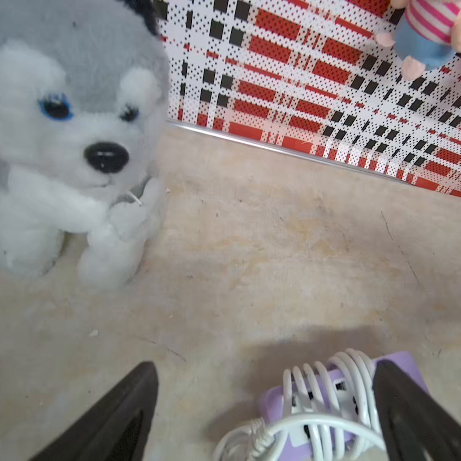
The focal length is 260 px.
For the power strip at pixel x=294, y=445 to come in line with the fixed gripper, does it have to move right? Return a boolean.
False

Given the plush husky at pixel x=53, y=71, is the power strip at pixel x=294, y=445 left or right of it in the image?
Right

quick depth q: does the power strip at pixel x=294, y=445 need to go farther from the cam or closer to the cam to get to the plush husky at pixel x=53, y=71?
Closer

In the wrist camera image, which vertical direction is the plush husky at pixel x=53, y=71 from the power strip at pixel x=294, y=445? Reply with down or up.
Up

